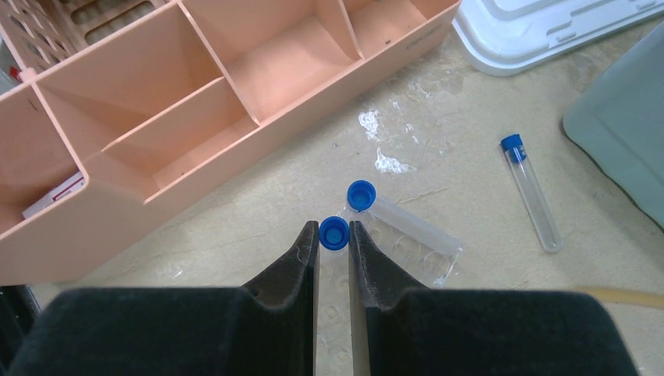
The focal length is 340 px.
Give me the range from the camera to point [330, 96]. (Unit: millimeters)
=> about 226 millimeters
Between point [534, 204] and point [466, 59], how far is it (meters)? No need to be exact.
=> about 0.12 meters
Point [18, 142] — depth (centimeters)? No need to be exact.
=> about 18 centimeters
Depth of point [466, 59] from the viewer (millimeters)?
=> about 263 millimeters
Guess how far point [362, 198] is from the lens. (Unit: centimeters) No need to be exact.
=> about 15 centimeters
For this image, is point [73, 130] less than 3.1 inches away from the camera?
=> nope
